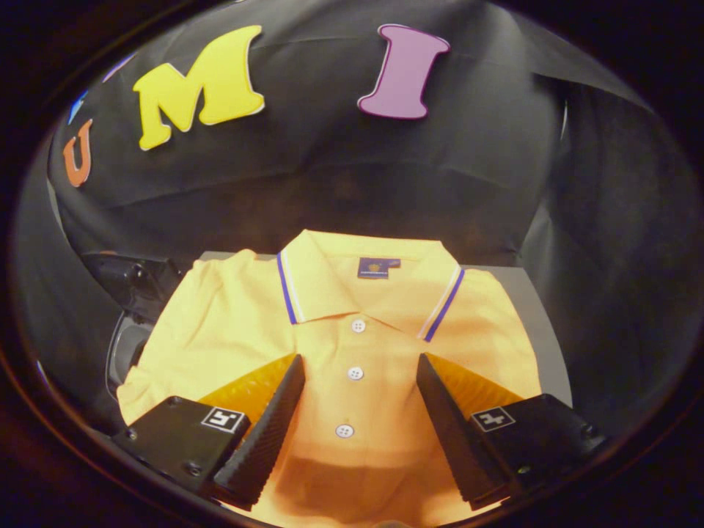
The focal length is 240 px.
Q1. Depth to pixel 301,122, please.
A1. 38.3 centimetres

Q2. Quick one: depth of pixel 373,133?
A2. 41.1 centimetres

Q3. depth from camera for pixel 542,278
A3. 42.9 centimetres

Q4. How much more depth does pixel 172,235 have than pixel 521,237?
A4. 11.1 centimetres

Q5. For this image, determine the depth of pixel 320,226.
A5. 60.2 centimetres

